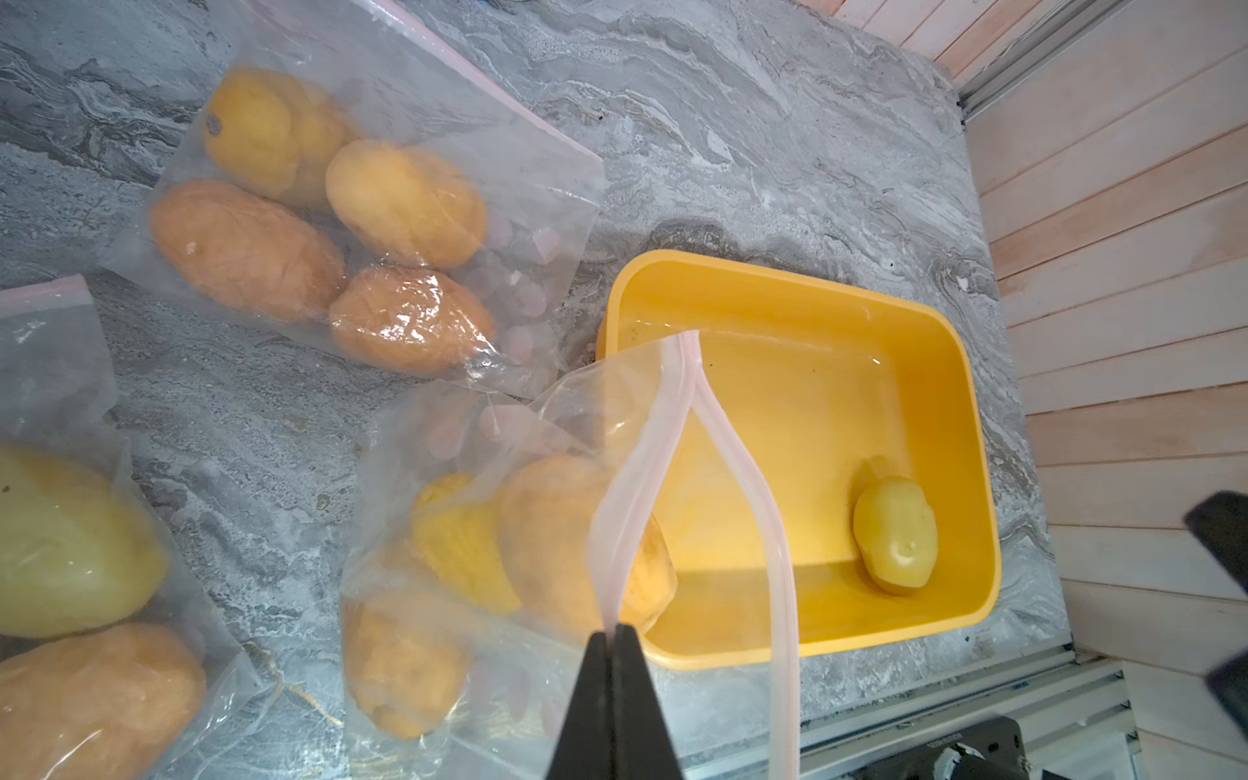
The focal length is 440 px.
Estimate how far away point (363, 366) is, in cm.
27.9
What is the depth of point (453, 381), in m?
0.286
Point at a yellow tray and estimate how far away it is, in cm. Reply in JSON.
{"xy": [838, 369], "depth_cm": 42.3}
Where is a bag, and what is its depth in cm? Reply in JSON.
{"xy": [370, 212], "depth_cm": 22.9}
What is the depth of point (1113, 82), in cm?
51.1
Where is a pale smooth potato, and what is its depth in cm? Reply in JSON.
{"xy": [240, 247], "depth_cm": 21.8}
